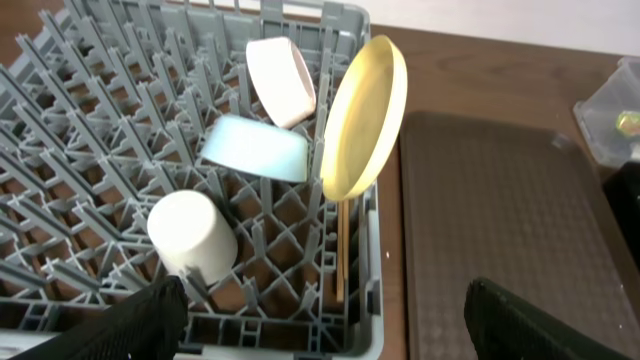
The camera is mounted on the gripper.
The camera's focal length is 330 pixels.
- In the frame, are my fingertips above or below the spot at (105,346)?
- above
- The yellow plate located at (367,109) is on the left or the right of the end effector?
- right
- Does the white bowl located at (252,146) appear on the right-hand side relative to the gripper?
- no
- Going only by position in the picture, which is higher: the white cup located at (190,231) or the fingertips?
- the white cup located at (190,231)
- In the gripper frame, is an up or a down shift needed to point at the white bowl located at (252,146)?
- down
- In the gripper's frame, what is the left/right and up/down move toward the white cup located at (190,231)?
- left: 11.1cm; down: 8.8cm
